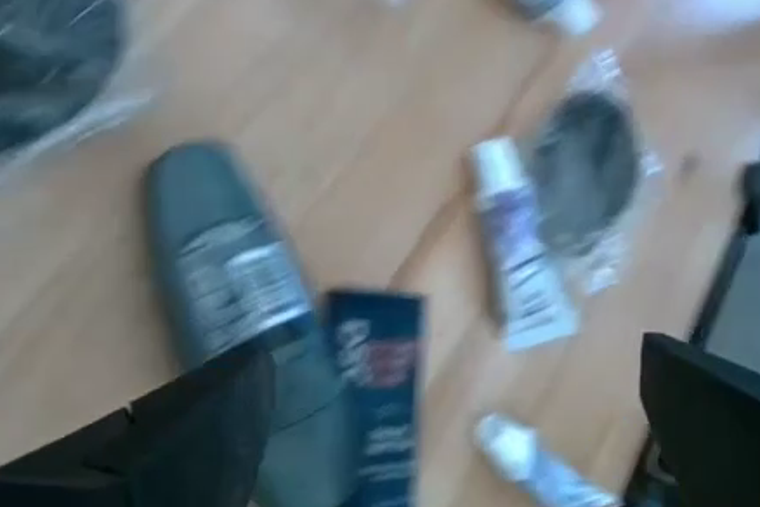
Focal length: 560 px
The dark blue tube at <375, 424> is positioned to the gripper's left.
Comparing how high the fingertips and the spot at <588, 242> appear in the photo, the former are lower.
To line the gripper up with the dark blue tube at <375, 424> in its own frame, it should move 2.0 cm to the left and 7.2 cm down.
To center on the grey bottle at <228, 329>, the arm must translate left.
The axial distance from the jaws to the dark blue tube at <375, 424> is 7.5 cm.
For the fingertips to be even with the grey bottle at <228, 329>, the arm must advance 4.1 cm.
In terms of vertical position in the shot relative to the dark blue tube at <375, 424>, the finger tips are further up.
